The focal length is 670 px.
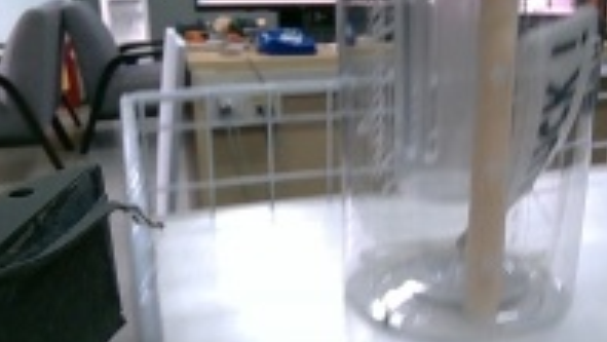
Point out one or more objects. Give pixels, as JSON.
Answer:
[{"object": "jar", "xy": [411, 152]}, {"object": "pale wooden stick", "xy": [491, 69]}]

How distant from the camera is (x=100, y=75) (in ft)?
12.39

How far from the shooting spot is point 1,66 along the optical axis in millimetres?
3408

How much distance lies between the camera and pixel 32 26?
3402 mm

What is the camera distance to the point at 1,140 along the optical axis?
3.25 m
